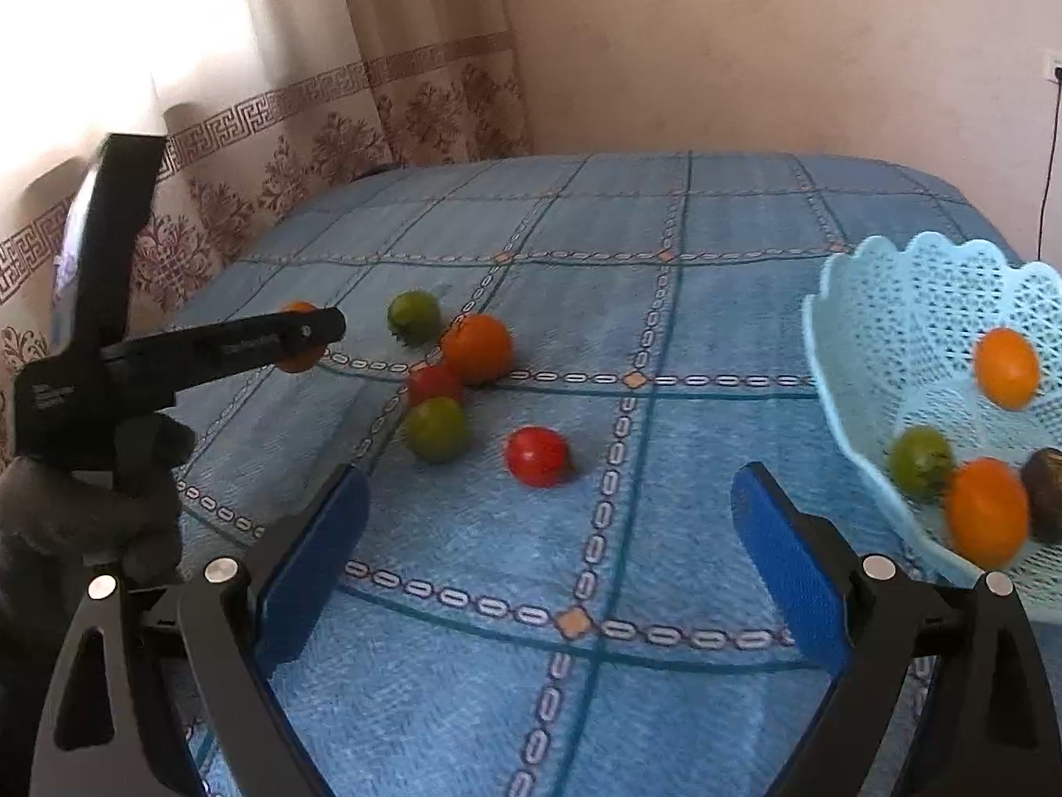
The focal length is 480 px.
- Someone directly in front of the camera, looking back at it, wants to face the pale blue lattice basket at (942, 295). Should they turn right or left?
- Left
- If someone accidentally deleted half the image and the part of the pale blue lattice basket at (942, 295) vanished, which half went, left or right?
- Right
